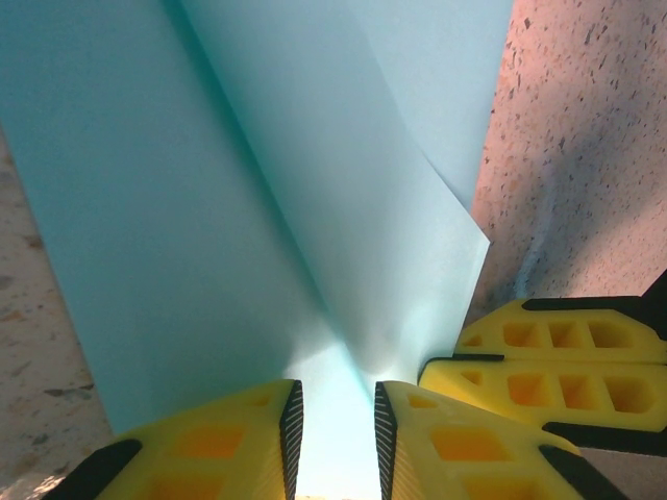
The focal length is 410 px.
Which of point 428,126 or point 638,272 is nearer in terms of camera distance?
point 428,126

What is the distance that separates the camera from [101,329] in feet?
0.21

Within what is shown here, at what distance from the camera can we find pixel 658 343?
0.11 meters

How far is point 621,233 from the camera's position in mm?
213

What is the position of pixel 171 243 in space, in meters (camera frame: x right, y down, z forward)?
(-0.027, -0.001, 0.067)

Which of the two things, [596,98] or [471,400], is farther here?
[596,98]

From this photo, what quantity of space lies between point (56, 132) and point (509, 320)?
0.13 metres

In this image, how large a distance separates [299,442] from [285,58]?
3.10 inches

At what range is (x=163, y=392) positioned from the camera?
0.08 metres

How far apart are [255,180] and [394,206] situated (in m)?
0.04

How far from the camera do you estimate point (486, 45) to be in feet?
0.31

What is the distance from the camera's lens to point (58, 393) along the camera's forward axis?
0.07 m

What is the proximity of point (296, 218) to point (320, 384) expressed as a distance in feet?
0.16

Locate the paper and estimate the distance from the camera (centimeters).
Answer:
[260,208], 7.4 centimeters

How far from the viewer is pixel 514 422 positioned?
0.225ft

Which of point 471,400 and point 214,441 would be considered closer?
point 214,441

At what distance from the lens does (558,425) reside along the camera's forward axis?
0.324 ft

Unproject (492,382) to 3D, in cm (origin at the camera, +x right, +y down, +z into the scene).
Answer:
(4.4, 3.7, 11.2)
